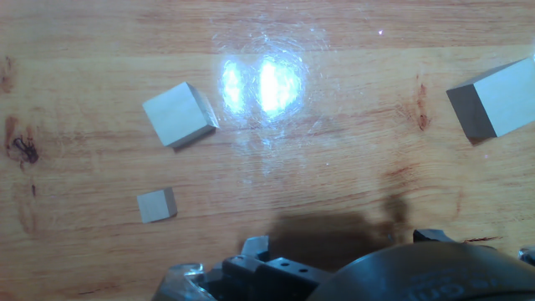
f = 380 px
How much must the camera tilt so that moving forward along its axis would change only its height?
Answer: 2°
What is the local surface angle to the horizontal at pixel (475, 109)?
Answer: 90°
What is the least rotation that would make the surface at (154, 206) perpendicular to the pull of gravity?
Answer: 5°
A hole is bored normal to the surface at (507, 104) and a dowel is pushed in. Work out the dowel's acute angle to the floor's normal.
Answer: 2°
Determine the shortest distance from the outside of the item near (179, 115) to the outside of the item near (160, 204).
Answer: 48 millimeters
